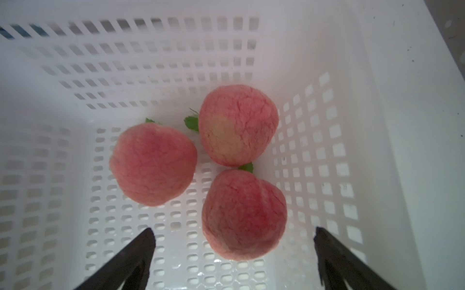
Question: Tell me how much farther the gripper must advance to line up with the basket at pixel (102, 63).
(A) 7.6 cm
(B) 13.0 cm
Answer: A

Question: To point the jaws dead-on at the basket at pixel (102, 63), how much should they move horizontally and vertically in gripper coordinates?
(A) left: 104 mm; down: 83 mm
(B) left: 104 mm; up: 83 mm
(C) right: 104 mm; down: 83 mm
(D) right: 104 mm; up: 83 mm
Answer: B

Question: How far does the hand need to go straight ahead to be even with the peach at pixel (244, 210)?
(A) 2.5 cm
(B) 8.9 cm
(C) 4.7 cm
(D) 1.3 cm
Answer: D

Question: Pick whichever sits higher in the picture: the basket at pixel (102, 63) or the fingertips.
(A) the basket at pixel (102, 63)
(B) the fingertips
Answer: A

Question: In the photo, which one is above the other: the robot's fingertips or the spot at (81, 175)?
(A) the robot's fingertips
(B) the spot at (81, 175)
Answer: B

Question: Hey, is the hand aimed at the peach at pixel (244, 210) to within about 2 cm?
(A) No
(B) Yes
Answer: B

